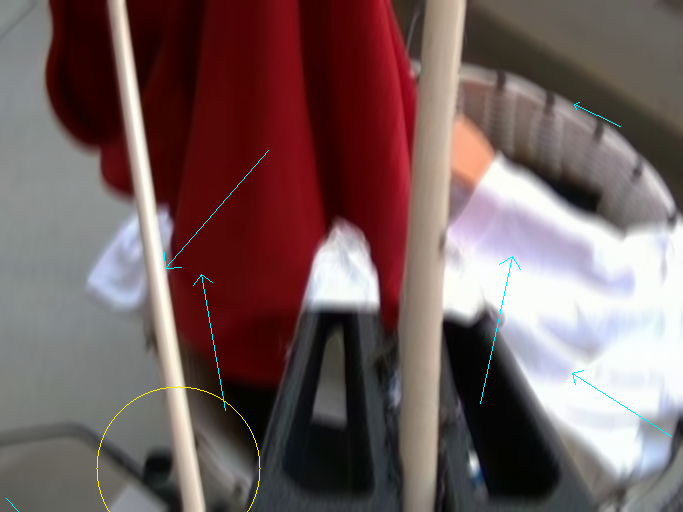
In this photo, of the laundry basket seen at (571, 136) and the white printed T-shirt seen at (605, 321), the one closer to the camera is the white printed T-shirt.
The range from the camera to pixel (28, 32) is 101.9 cm.
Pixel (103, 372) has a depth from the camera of 85.0 cm.
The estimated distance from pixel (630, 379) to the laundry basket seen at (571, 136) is 18.6 cm.
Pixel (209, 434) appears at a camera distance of 51.3 cm.
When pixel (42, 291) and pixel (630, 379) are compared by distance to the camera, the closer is pixel (630, 379).
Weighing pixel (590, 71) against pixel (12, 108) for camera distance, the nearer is pixel (590, 71).
